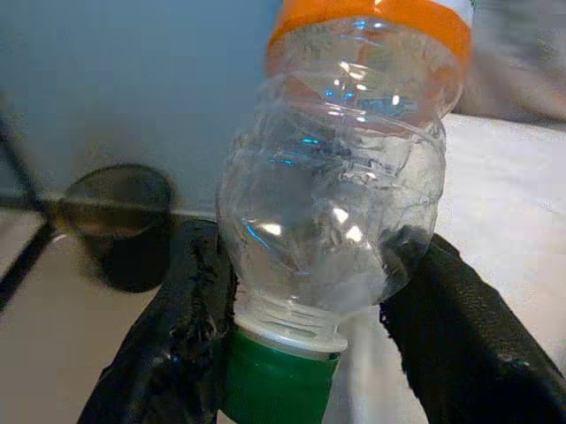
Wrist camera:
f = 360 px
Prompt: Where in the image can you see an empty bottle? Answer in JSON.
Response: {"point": [341, 213]}

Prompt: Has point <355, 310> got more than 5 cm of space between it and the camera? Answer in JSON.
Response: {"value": true}

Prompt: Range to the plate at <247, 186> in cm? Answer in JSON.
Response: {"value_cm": null}

